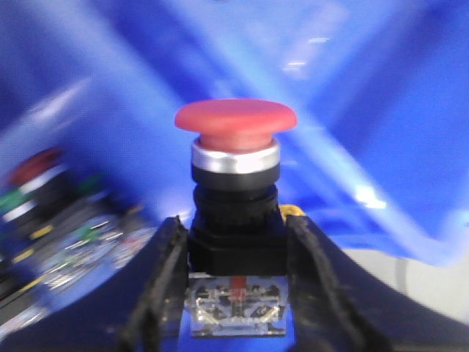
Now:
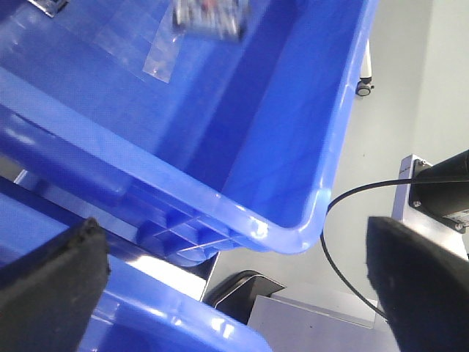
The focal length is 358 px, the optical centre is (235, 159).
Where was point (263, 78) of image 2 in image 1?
[388, 95]
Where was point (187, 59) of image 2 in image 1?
[321, 63]
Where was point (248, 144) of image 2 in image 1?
[365, 155]
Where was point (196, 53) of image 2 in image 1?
[330, 59]
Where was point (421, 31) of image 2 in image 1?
out of view
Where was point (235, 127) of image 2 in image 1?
[353, 137]
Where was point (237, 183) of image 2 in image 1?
hidden
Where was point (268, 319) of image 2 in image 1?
hidden
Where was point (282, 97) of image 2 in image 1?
[413, 116]
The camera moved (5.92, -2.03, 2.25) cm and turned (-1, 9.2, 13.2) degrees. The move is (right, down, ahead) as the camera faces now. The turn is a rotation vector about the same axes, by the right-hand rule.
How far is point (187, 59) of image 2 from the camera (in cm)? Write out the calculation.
In image 1: (321, 63)
Lens distortion: small
Without the rotation = (321, 63) rotated by (1, -9.2, -13.2) degrees = (238, 48)
Disparity in x = 238 - 187 = 51 px
Pixels from centre = 238 - 235 = 3 px
Depth = (focal length * move right - pixels from centre * move ahead) / disparity = (358 * 5.92 - 3 * 2.25) / 51 = (2119.36 - 6.75) / 51 = 2112.61 / 51 = 41.4 cm
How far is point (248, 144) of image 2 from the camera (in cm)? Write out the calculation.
In image 1: (365, 155)
Lens distortion: small
Without the rotation = (365, 155) rotated by (1, -9.2, -13.2) degrees = (299, 127)
Disparity in x = 299 - 248 = 51 px
Pixels from centre = 299 - 235 = 64 px
Depth = (focal length * move right - pixels from centre * move ahead) / disparity = (358 * 5.92 - 64 * 2.25) / 51 = (2119.36 - 144) / 51 = 1975.36 / 51 = 38.7 cm
